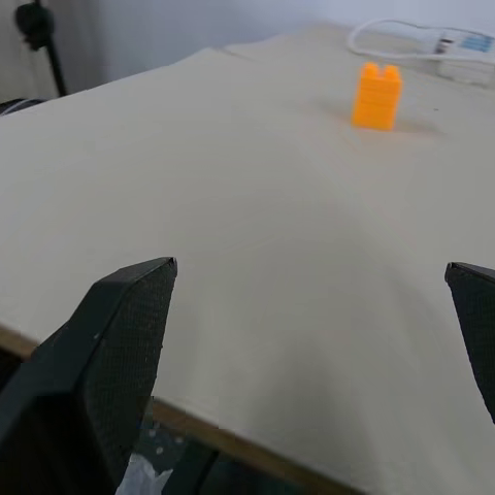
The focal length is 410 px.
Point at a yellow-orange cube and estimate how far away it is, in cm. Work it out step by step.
Pixel: (378, 96)
Edge pixels: (356, 92), (399, 101)
Span in pixels = √((399 - 356)² + (101 - 92)²) = 44 px
Physical span ≈ 3.3 cm
Distance = focal length × physical span / span in pixels = 410 × 3.3 / 44 = 30.8 cm
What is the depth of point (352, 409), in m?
0.130
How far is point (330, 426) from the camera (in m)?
0.127
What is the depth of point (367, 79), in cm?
30.1
